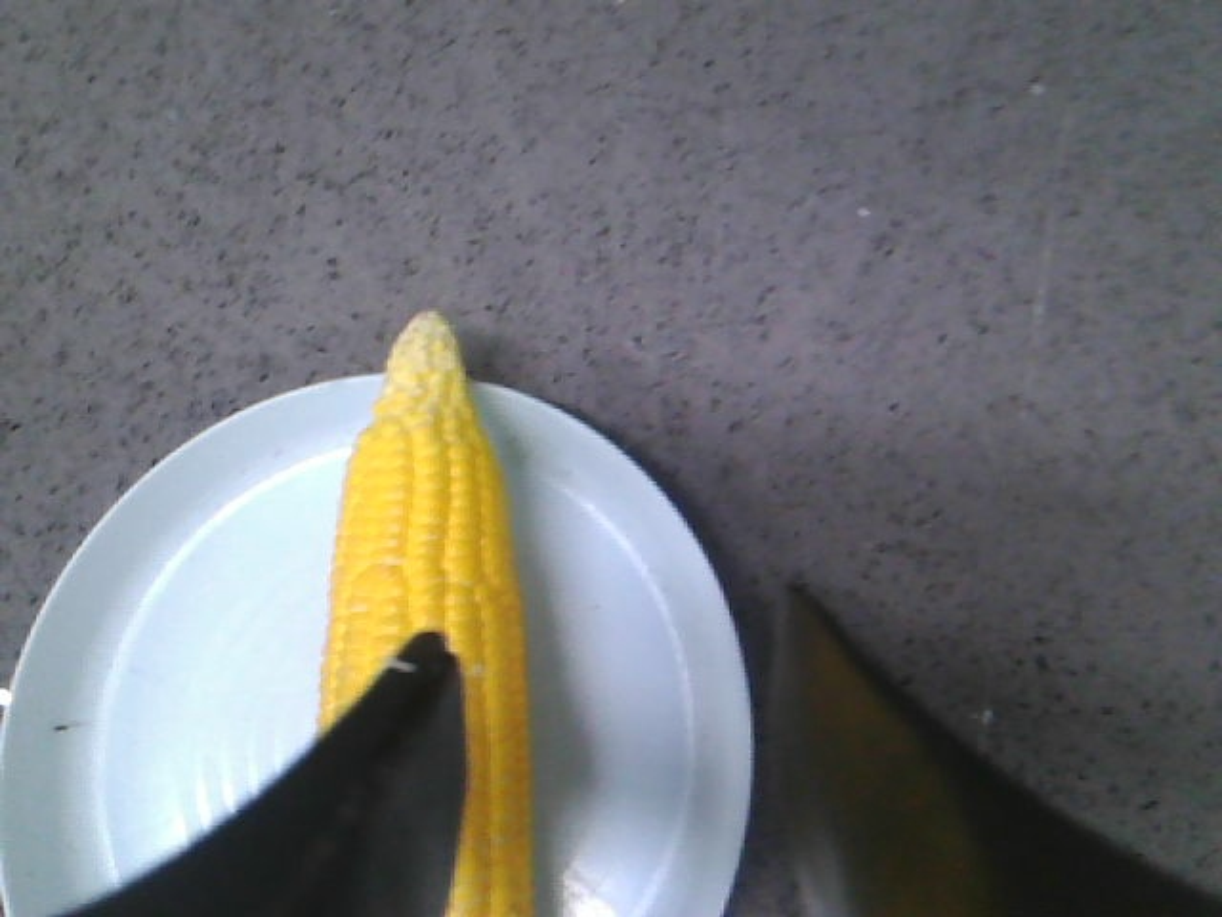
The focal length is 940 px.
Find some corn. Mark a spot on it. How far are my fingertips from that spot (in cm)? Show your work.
Where the fingertips would meet: pixel (628, 694), depth ≈ 11.7 cm
Corn: pixel (426, 539), depth ≈ 21.2 cm
Ahead = object depth − fingertip depth = 21.2 − 11.7 = 9.5 cm
Right of the fingertips ≈ -4.3 cm
Down from the fingertips ≈ -0.9 cm
Distance = √(ahead² + right² + down²) = √(9.5² + (-4.3)² + (-0.9)²) = 10.5 cm
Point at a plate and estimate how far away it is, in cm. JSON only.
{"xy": [167, 679], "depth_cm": 25.0}
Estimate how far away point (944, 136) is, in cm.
28.8
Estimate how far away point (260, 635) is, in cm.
25.3
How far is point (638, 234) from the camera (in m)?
0.284
